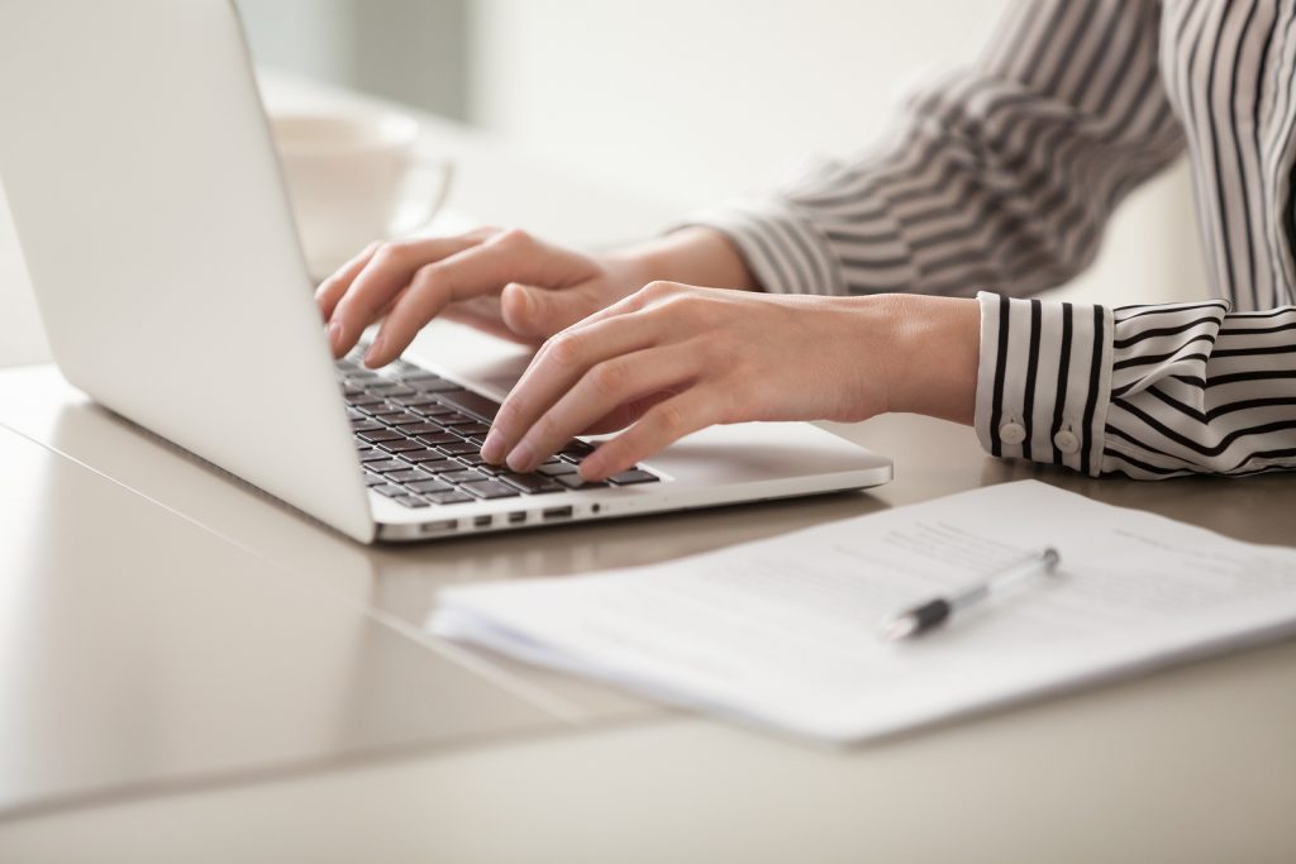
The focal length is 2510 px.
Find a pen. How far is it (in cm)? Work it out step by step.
Pixel: (967, 596)
Edges: (881, 636), (1058, 555)
Size in the image = √((1058 - 881)² + (636 - 555)²) = 195 px
Physical size ≈ 7.1 cm
Depth = focal length × physical size / size in the image = 2510 × 7.1 / 195 = 91.4 cm
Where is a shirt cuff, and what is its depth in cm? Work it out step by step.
Pixel: (1043, 381)
Edges: (1032, 300), (1057, 464)
Size in the image = √((1057 - 1032)² + (464 - 300)²) = 166 px
Physical size ≈ 7.6 cm
Depth = focal length × physical size / size in the image = 2510 × 7.6 / 166 = 114.9 cm
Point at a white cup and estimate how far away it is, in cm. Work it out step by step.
Pixel: (356, 181)
Edges: (284, 173), (447, 190)
Size in the image = √((447 - 284)² + (190 - 173)²) = 164 px
Physical size ≈ 10.2 cm
Depth = focal length × physical size / size in the image = 2510 × 10.2 / 164 = 156.1 cm
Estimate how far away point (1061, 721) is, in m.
0.878
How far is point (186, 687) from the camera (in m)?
0.884
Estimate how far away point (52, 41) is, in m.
1.107
